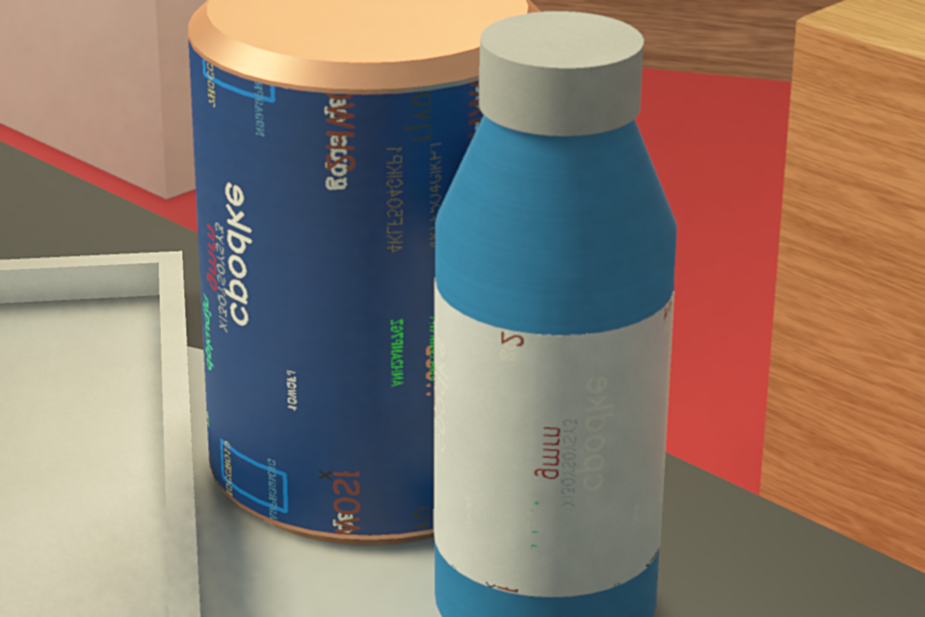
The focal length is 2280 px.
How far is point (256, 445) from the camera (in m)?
0.483
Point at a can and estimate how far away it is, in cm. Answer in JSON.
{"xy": [328, 249], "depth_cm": 45.4}
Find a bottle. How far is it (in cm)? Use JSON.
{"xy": [553, 333], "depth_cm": 41.9}
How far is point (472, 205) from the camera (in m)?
0.421
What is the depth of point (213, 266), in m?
0.475
